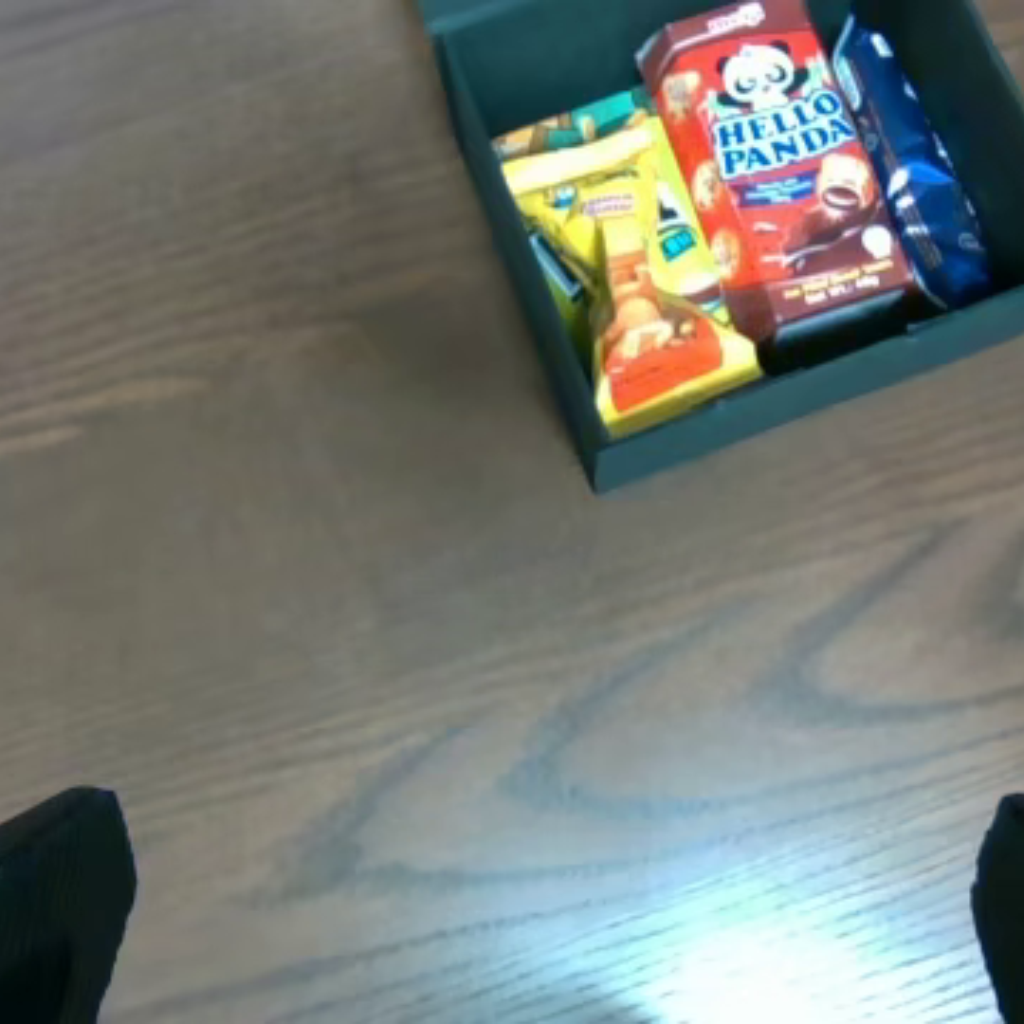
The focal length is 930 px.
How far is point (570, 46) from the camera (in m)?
0.396
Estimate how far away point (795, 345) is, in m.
0.380
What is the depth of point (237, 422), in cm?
41.7
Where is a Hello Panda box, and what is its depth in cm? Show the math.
Position in the image: (738, 69)
Opposite edges: (697, 209), (862, 146)
Size in pixels = √((862 − 697)² + (209 − 146)²) = 177 px
Actual size ≈ 7.0 cm
Distance = focal length × actual size ÷ size in pixels = 930 × 7.0 ÷ 177 = 36.8 cm
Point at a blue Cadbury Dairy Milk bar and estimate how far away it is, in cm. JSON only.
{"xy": [940, 226], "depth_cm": 37.9}
